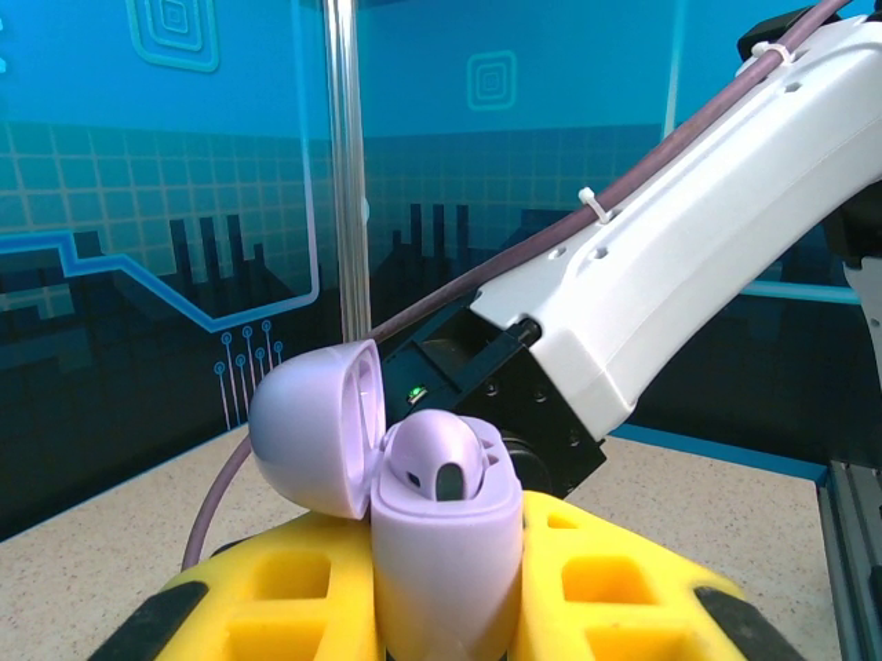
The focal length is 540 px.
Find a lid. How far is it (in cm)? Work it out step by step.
Position in the image: (317, 416)
Opposite edges: (317, 350), (317, 511)
Apparent size = 511 − 350 = 161 px
True size ≈ 2.2 cm
Depth = focal length × true size ÷ apparent size = 540 × 2.2 ÷ 161 = 7.4 cm
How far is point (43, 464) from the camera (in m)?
0.58
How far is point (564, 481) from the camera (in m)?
0.18
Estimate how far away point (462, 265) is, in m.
0.86
